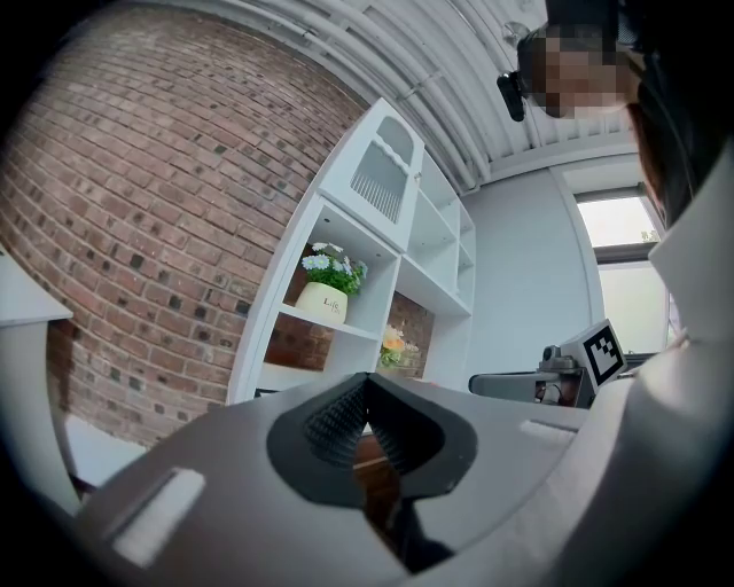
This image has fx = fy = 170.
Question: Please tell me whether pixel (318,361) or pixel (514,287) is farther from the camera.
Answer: Pixel (514,287)

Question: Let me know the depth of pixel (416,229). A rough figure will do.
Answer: 33 inches

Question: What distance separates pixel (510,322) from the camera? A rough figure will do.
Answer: 39 inches

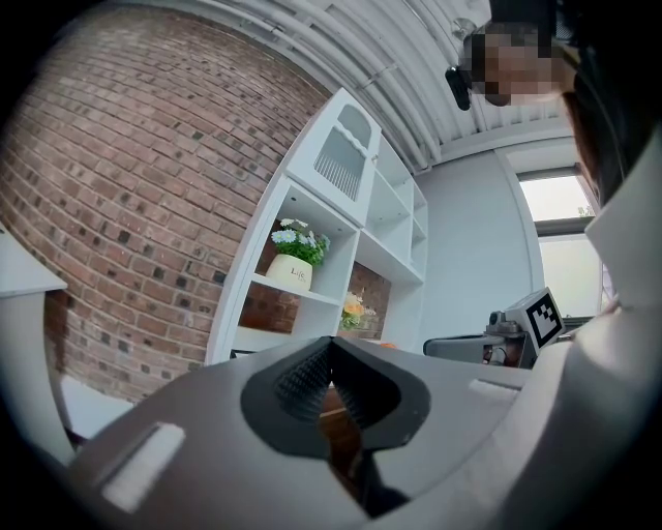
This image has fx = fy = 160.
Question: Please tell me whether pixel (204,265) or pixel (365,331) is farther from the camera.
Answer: Pixel (365,331)

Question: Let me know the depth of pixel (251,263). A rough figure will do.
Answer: 12 inches

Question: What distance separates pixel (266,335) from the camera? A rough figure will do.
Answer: 20 inches

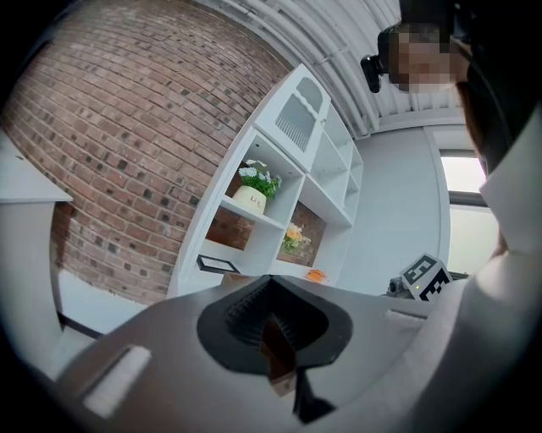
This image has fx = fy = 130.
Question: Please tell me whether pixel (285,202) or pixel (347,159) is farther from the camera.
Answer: Pixel (347,159)

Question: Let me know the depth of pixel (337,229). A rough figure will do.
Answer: 40 inches

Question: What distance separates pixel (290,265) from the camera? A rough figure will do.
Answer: 33 inches

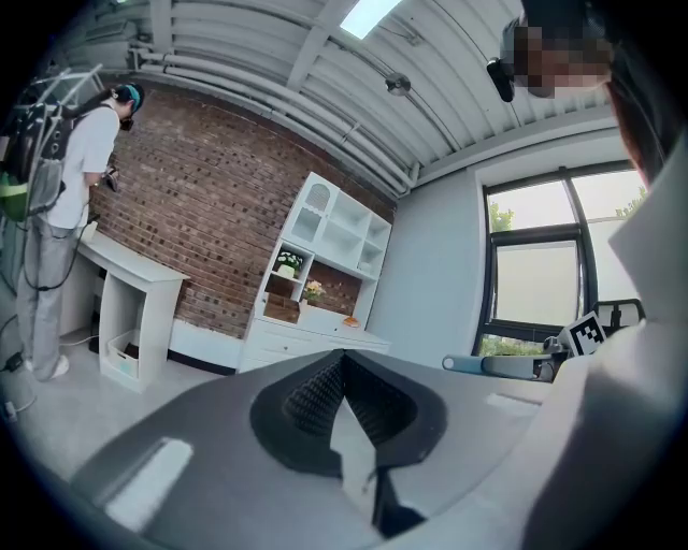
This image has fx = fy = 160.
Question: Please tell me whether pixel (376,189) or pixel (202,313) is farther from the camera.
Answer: Pixel (376,189)

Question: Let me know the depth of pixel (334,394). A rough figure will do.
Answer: 3 inches

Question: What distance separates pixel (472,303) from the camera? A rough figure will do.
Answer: 43 inches

